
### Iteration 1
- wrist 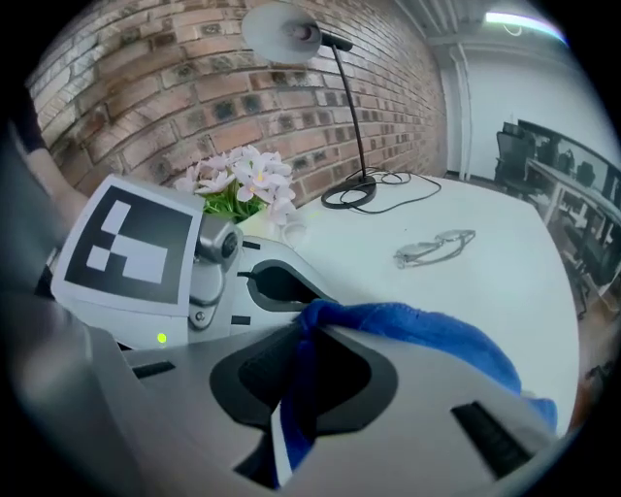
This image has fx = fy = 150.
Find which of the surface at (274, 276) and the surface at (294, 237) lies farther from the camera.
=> surface at (294, 237)
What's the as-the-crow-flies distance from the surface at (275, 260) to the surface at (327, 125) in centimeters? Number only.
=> 46.4
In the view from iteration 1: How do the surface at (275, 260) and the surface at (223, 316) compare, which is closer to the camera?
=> surface at (223, 316)

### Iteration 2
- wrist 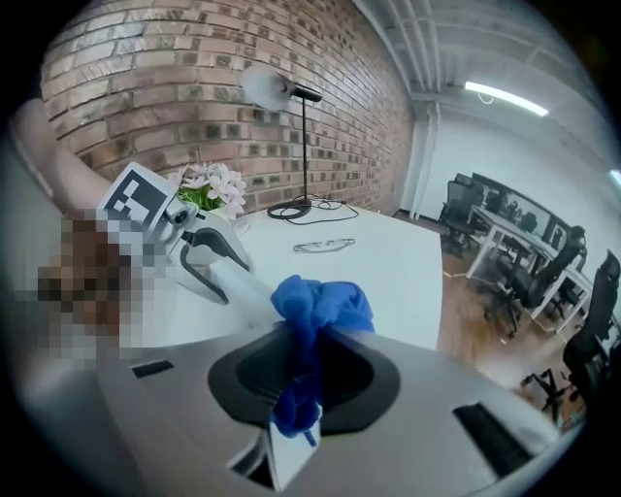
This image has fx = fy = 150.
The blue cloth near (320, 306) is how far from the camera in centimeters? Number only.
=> 9.7

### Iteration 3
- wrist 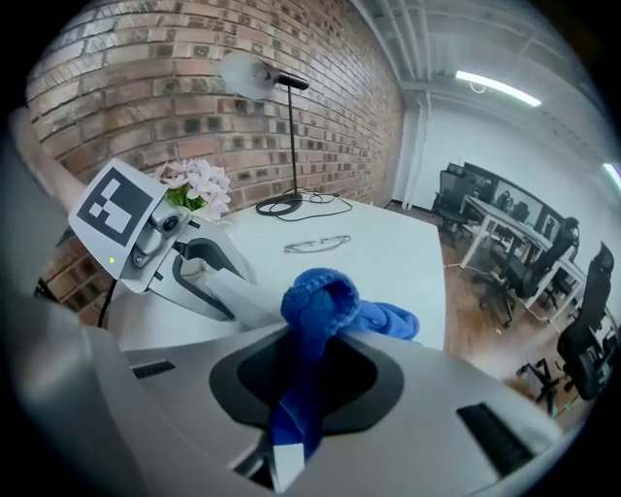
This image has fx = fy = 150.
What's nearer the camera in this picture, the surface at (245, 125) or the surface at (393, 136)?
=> surface at (245, 125)
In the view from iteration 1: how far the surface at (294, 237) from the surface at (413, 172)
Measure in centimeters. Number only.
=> 118.0
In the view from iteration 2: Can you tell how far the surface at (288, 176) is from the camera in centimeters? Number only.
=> 59.6
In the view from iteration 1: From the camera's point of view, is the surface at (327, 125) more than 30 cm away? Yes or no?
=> yes
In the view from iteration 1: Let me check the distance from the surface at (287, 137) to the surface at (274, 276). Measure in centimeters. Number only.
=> 36.3
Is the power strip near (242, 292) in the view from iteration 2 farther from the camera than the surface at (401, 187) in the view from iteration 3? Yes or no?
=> no
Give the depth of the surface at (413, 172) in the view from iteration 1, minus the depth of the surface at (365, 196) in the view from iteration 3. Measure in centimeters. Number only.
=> -61.2
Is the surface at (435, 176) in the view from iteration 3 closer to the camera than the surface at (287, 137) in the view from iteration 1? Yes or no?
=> no
